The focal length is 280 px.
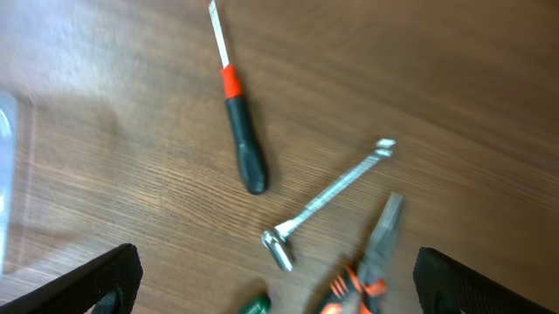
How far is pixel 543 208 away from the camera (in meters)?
0.244

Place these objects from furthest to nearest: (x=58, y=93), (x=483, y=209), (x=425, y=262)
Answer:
(x=483, y=209) → (x=58, y=93) → (x=425, y=262)

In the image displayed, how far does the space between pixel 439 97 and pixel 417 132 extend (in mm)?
33

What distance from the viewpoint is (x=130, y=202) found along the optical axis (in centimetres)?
23.2

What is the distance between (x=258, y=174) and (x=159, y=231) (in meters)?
0.099

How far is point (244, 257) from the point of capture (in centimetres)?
24.3

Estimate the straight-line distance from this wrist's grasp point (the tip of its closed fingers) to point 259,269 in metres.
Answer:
0.163

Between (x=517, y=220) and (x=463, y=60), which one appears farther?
(x=517, y=220)

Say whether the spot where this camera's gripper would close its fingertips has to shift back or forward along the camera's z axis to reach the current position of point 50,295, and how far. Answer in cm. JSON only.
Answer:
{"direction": "back", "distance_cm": 3.4}

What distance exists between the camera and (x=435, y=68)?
0.224 m

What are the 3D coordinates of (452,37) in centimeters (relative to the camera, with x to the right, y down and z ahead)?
(13.8, -9.3, 22.1)

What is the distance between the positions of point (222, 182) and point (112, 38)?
0.454 ft

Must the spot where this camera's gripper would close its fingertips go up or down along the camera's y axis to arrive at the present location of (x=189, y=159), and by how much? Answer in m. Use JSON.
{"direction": "up", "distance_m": 0.032}

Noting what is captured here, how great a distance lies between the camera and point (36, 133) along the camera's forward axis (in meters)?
0.222

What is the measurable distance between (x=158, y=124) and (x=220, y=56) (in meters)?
0.072

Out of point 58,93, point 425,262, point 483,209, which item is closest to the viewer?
point 425,262

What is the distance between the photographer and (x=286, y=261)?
0.230 m

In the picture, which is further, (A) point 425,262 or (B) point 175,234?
(B) point 175,234

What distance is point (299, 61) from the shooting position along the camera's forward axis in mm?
220

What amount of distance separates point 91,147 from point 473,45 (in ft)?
1.034

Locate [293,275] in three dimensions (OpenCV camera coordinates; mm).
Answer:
(15, 104, 247)

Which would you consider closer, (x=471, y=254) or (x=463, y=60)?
(x=463, y=60)

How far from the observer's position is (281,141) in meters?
0.229

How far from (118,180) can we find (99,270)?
17.6 cm

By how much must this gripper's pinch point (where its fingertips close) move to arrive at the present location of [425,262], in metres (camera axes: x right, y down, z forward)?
(0.047, -0.001, -0.007)

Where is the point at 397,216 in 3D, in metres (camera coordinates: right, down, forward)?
(0.102, 0.051, 0.237)

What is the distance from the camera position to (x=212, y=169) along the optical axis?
9.07 inches
